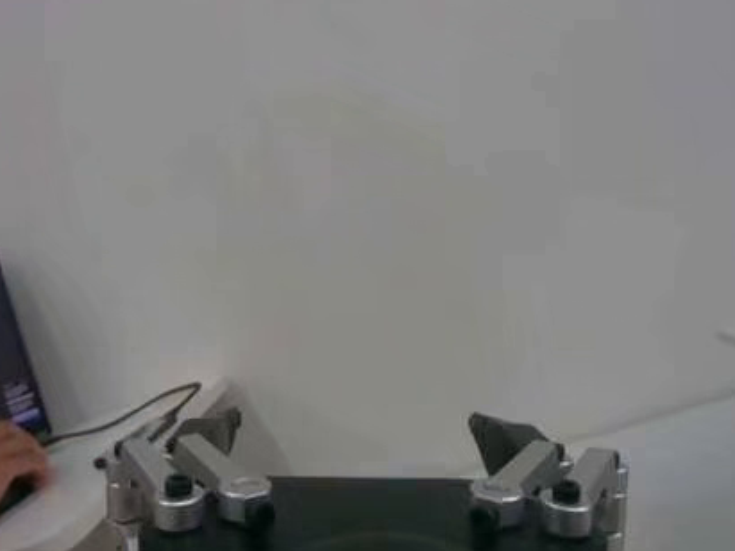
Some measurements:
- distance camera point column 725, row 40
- 60.0 centimeters
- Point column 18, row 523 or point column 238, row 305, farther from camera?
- point column 238, row 305
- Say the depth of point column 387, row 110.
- 63.9 centimeters
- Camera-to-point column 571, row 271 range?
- 64.6 centimeters
